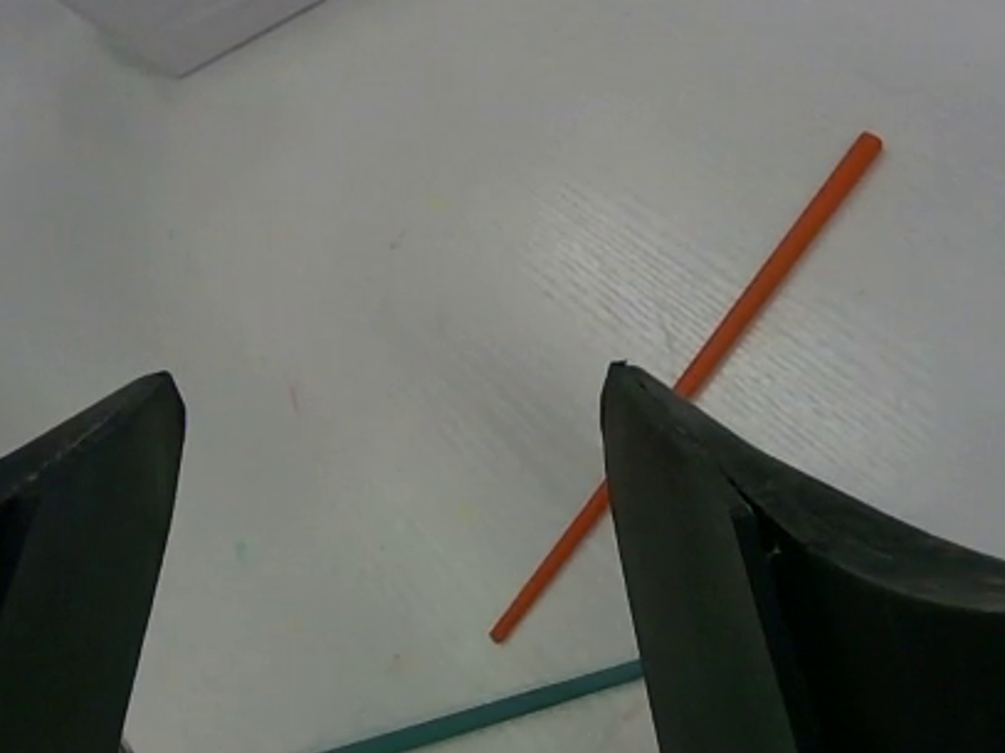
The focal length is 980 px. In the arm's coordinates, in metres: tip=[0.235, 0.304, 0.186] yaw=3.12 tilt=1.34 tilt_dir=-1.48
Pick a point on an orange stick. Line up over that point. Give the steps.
Orange stick: pixel (850, 171)
Going straight down, the gripper lands at: (651, 546)
Offset right in the picture ≈ 0.073 m
Offset up in the picture ≈ 0.102 m
Picture right, in the arm's axes = (cos(yaw), sin(yaw)) = (cos(3.12), sin(3.12)) = (-1.000, 0.022)
Picture up, in the arm's axes = (-sin(yaw), cos(yaw)) = (-0.022, -1.000)
Move = offset right · picture right + offset up · picture up = 0.073 · (-1.000, 0.022) + 0.102 · (-0.022, -1.000) = (-0.075, -0.100) m
Goal = tip + move = (0.235, 0.304) + (-0.075, -0.100) = (0.160, 0.204) m
Length of the move = √((-0.075)² + (-0.100)²) = 0.125 m
Lined up before the move (within 0.02 m)? 0.125 ≥ 0.02, so no
